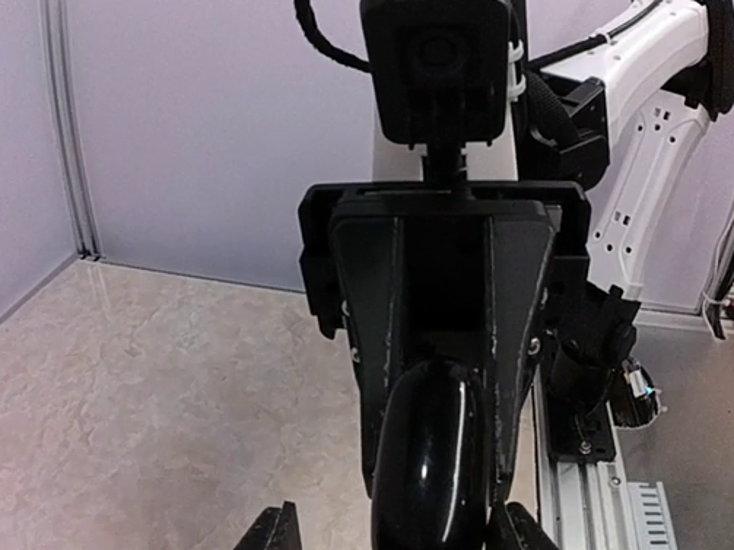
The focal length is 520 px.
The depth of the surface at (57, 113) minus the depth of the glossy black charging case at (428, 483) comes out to 61 centimetres.
